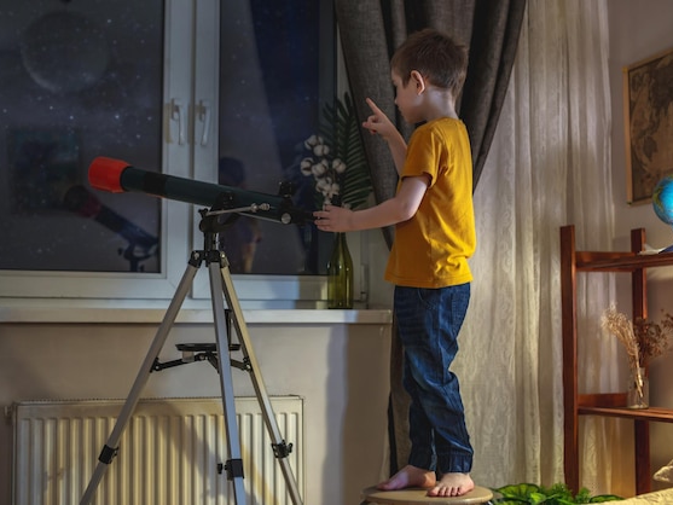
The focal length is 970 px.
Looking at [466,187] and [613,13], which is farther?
[613,13]

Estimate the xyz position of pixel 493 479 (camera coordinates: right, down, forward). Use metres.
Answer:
(0.47, 0.67, 2.87)

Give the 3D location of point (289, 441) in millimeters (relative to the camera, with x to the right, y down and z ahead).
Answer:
(-135, 540, 2765)

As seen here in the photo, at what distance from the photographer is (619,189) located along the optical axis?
3032 millimetres

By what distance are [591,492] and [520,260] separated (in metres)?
0.73

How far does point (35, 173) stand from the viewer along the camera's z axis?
282 centimetres

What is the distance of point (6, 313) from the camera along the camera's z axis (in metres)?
2.56

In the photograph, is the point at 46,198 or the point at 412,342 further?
the point at 46,198

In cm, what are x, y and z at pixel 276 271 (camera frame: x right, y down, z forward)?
(-19, 6, 306)

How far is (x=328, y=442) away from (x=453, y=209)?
1.00 m

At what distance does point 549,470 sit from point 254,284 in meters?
1.06

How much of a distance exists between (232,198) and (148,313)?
1.82ft

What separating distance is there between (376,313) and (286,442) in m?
0.47

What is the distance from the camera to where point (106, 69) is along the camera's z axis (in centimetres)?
292

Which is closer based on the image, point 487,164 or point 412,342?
point 412,342

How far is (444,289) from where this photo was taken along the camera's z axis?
216 cm

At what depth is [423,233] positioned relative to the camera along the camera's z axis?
7.11ft

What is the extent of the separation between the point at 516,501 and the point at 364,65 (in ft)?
4.31

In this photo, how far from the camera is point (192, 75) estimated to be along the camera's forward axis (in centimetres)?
297

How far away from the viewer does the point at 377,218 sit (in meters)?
2.13

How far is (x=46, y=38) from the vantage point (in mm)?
2853
